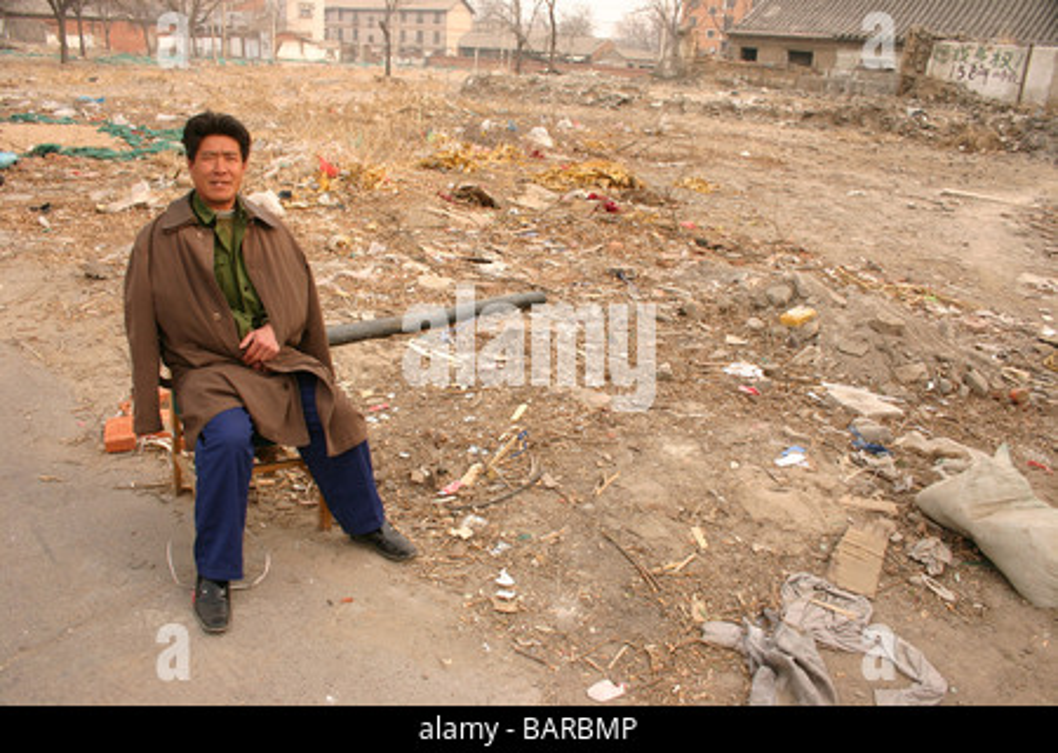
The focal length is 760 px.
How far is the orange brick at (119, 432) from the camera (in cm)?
327.0
